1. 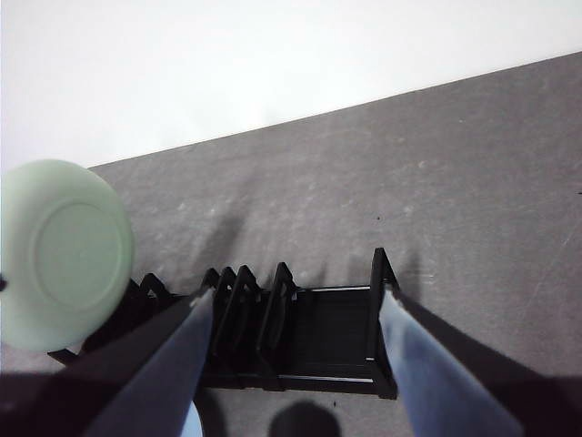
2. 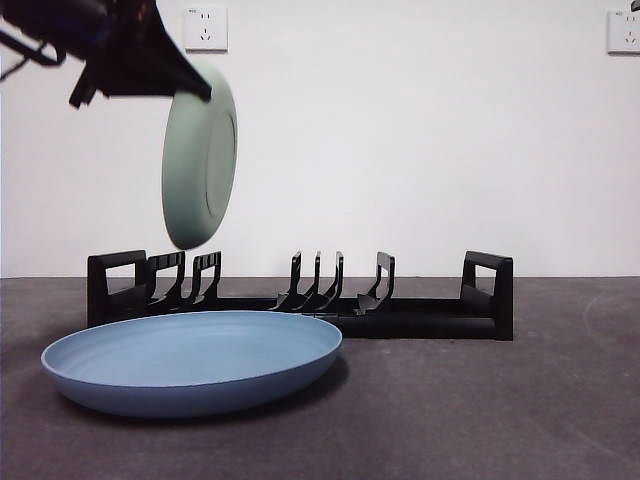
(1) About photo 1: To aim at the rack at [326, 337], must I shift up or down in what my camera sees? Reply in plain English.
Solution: To be aimed dead at the rack at [326, 337], I should move in my camera view down.
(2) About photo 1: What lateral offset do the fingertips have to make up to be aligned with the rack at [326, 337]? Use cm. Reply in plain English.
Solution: The sideways correction needed to align the end effector with the rack at [326, 337] is 3.2 cm to the right.
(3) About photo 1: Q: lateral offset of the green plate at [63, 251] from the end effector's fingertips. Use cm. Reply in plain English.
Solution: The lateral shift required before the jaws line up with the green plate at [63, 251] is 21.5 cm to the left.
